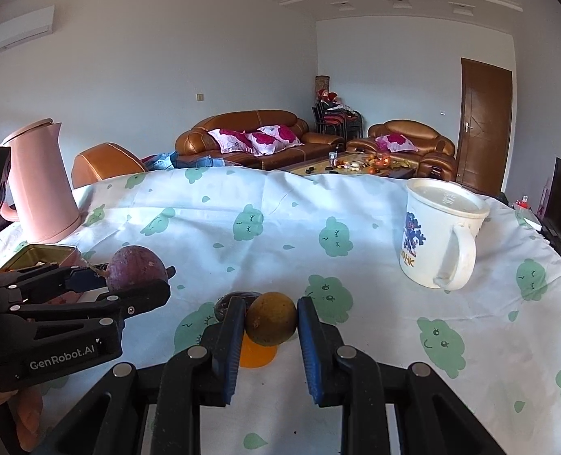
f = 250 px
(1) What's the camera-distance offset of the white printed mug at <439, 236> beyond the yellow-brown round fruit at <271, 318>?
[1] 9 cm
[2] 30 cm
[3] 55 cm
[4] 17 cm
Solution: 1
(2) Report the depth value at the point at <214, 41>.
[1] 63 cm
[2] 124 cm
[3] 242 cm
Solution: 3
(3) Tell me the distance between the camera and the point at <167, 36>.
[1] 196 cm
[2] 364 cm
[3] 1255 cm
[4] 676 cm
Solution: 1
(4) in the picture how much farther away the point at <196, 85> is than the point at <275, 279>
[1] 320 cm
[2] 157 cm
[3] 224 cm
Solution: 3
